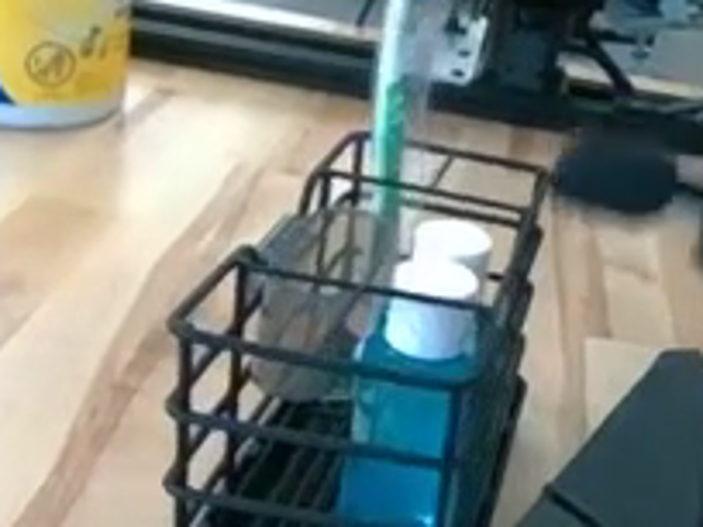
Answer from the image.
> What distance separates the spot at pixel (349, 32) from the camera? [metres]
0.887 m
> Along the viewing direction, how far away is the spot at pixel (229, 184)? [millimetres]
654 mm
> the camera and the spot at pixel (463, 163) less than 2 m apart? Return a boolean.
true
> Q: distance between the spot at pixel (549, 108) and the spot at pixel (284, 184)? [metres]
0.243 m
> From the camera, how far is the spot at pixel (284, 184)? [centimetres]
66.2 cm
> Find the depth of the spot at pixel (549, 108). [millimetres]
809 mm
